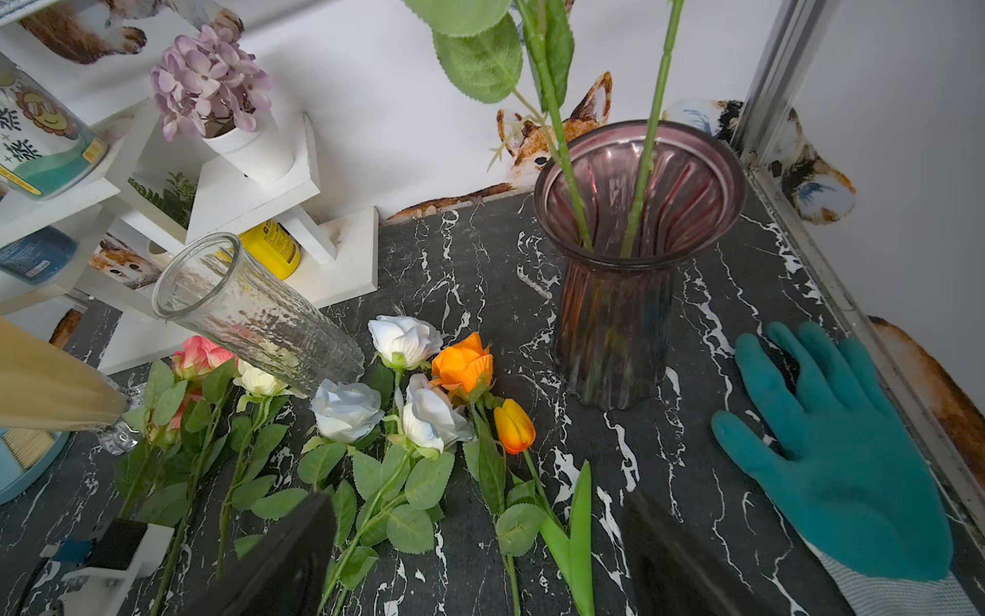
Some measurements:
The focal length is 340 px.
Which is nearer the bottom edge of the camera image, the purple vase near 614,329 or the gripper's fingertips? The gripper's fingertips.
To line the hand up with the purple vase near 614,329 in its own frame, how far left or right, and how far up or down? 89 millimeters to the right and 24 millimeters down.
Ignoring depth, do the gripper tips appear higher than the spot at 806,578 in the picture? Yes.
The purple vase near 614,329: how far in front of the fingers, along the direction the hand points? 138 millimeters.
